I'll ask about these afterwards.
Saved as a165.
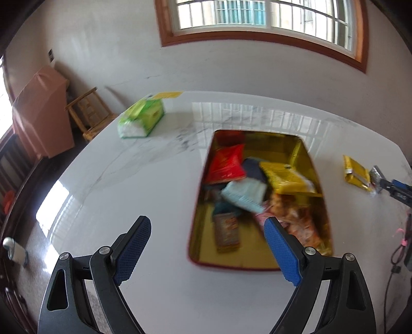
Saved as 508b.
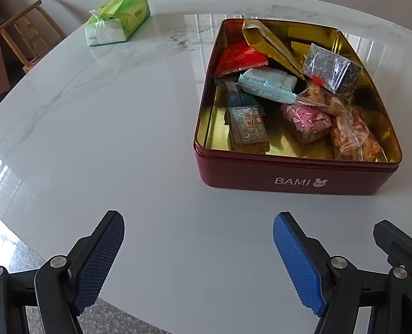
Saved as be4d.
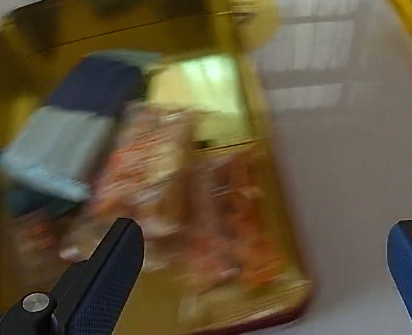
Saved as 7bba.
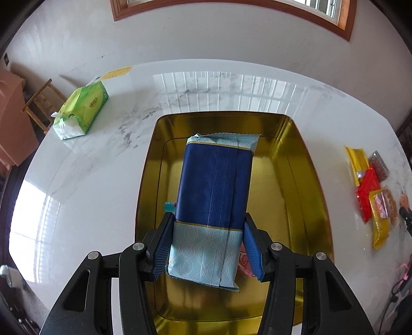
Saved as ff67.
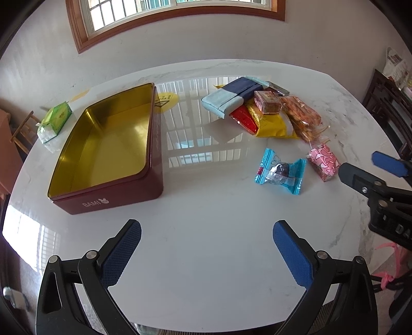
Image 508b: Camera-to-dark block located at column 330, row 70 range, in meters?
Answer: From the lens, the dark block located at column 330, row 70 is about 0.184 m away.
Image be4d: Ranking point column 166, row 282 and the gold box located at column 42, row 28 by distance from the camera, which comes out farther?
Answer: In terms of distance to the camera, between point column 166, row 282 and the gold box located at column 42, row 28 the larger belongs to the gold box located at column 42, row 28.
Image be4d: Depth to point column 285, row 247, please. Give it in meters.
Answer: The z-distance from the camera to point column 285, row 247 is 0.164 m.
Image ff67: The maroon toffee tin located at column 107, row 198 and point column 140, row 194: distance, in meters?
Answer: From the maroon toffee tin located at column 107, row 198 to point column 140, row 194 it is 0.043 m.
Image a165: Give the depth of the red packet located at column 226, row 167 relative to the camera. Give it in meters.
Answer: The red packet located at column 226, row 167 lies at roughly 0.236 m from the camera.
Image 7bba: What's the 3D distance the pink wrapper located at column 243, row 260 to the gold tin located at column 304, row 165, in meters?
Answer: The real-world distance between the pink wrapper located at column 243, row 260 and the gold tin located at column 304, row 165 is approximately 0.123 m.
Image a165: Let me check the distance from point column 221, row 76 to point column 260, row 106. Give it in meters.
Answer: The real-world distance between point column 221, row 76 and point column 260, row 106 is approximately 0.693 m.
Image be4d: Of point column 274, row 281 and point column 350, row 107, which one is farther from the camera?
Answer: For point column 350, row 107 versus point column 274, row 281, the deeper object is point column 350, row 107.
